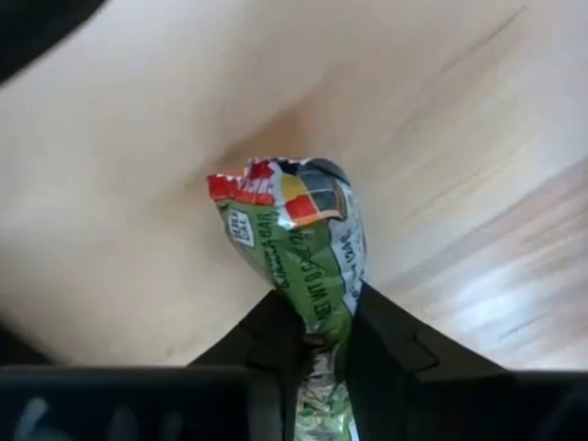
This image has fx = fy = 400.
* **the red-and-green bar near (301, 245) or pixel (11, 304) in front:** The red-and-green bar near (301, 245).
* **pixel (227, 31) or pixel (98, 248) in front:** Pixel (227, 31).
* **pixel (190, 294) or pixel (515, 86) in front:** Pixel (515, 86).
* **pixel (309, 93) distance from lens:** 0.09 m.
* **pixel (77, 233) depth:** 0.11 m.
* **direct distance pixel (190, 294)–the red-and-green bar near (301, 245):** 0.06 m.
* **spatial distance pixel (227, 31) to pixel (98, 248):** 0.07 m.
